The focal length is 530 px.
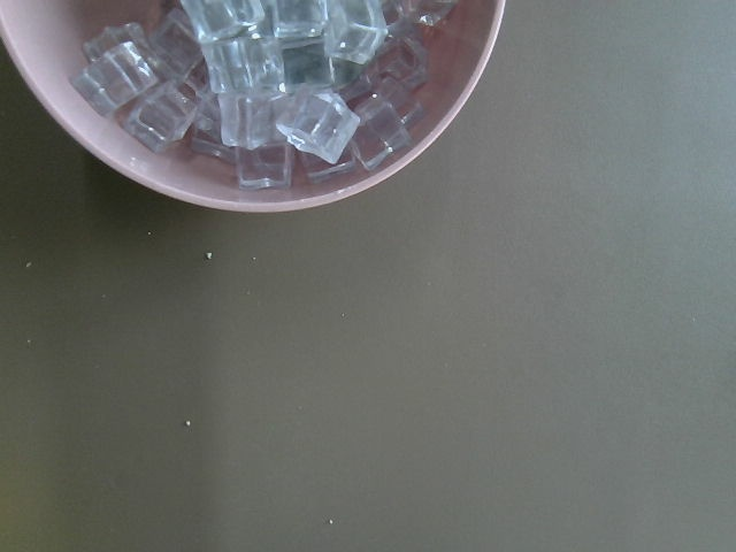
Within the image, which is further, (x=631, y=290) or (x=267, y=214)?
(x=631, y=290)

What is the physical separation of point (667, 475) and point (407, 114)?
29.0 cm

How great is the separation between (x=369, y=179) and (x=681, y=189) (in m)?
0.225

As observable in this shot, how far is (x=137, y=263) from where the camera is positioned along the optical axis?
0.301m

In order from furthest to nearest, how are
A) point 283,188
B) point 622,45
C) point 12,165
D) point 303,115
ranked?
point 622,45
point 12,165
point 283,188
point 303,115

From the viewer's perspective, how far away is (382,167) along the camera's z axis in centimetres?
21.8

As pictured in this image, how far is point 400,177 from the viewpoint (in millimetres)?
310

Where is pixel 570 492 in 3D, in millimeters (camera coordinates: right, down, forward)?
(129, 140, 340)

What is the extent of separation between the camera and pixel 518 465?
335mm

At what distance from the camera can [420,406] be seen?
1.067ft

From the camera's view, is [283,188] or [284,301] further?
[284,301]

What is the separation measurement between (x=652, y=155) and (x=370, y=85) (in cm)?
18.7

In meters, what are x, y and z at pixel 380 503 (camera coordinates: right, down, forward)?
(0.007, 0.142, 0.329)

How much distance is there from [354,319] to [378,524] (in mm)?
131

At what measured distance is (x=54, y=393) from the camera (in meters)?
0.303

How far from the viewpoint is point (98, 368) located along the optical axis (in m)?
0.304

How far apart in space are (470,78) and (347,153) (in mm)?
59

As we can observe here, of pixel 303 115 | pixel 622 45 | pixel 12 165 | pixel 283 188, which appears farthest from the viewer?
pixel 622 45

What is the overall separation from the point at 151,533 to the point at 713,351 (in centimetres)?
36.7

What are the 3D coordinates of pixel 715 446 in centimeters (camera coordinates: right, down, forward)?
(22.7, 11.3, 34.7)

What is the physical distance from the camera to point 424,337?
321 mm

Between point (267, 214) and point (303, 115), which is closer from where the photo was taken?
point (303, 115)

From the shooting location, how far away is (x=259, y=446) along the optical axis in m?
0.318
